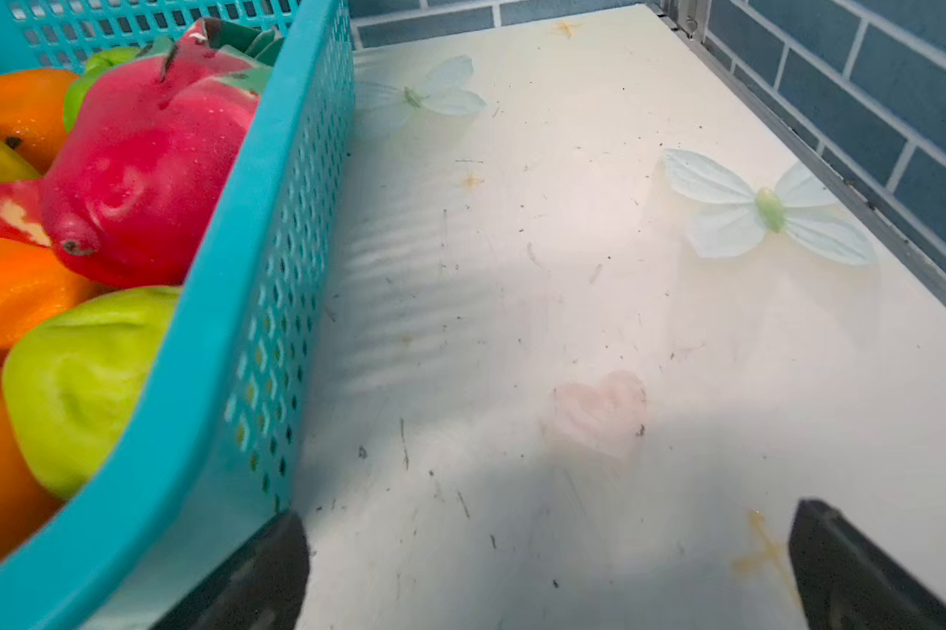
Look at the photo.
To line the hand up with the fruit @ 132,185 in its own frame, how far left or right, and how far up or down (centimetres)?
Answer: Move the gripper 13.0cm left and 3.3cm up.
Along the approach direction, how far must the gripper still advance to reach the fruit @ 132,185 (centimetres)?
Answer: Roughly 9.0cm ahead of the tips.
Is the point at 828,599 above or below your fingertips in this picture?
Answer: In the picture, the point at 828,599 is below the fingertips.
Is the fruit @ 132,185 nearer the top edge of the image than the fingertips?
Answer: Yes.
